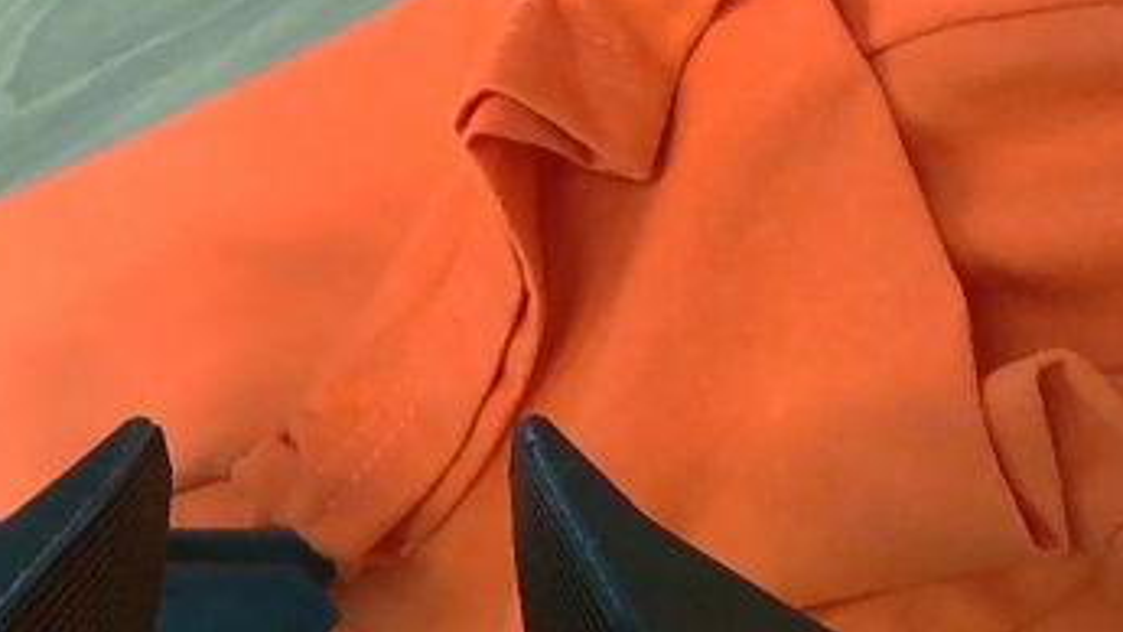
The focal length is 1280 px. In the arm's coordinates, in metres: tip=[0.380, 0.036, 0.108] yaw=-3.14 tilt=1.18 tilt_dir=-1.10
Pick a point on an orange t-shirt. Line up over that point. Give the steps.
Orange t-shirt: at (906, 164)
Spot straight below the gripper: (691, 432)
Offset right in the picture ≈ 0.035 m
Offset up in the picture ≈ 0.037 m
Picture right, in the arm's axes = (cos(yaw), sin(yaw)) = (cos(-3.14), sin(-3.14)) = (-1.000, -0.002)
Picture up, in the arm's axes = (-sin(yaw), cos(yaw)) = (0.002, -1.000)
Move = offset right × picture right + offset up × picture up = 0.035 × (-1.000, -0.002) + 0.037 × (0.002, -1.000) = (-0.035, -0.037) m
Target = tip + move = (0.380, 0.036) + (-0.035, -0.037) = (0.345, -0.001) m
Length of the move = √((-0.035)² + (-0.037)²) = 0.051 m
Lined up to begin with (within 0.02 m)? 0.051 ≥ 0.02, so no
